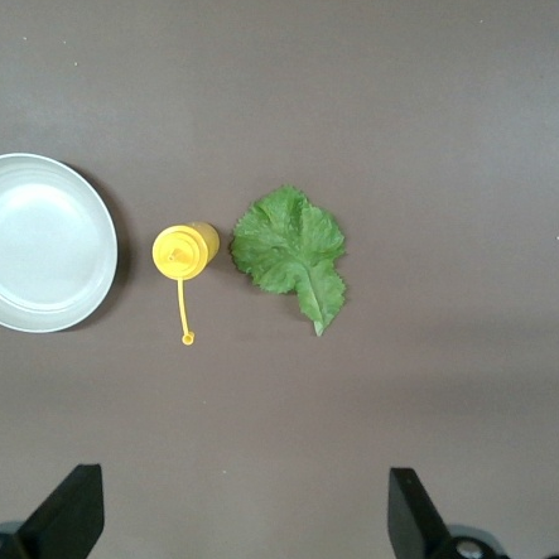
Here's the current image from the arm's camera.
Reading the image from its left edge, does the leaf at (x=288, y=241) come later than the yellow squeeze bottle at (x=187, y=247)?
yes
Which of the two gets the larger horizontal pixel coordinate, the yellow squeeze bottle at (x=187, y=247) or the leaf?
the leaf
